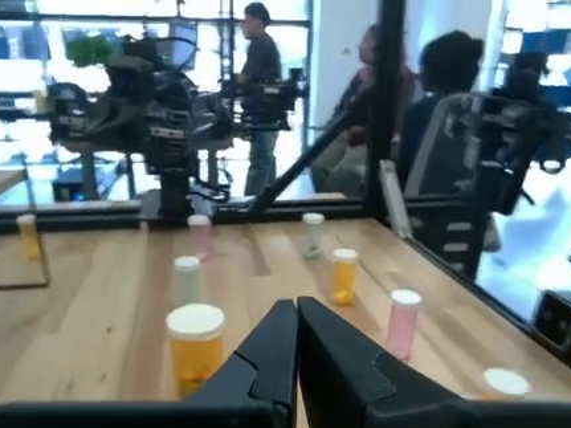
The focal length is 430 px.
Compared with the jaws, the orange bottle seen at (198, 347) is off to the left.
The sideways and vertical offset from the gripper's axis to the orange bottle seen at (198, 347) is 53 millimetres to the left and 132 millimetres down.
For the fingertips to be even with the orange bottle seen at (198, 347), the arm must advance 184 millimetres.
